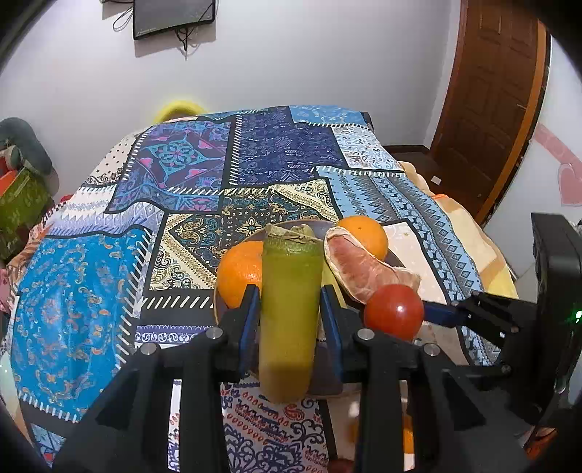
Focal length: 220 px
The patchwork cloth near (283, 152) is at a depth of 38.2cm.
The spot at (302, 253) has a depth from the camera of 10.4cm.
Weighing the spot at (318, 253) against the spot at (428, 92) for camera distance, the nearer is the spot at (318, 253).
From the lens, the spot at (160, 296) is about 19.2cm away.
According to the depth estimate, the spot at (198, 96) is 93.0cm from the camera.
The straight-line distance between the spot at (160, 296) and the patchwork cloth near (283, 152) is 30.6cm.
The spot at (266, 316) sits 11.1cm from the camera.
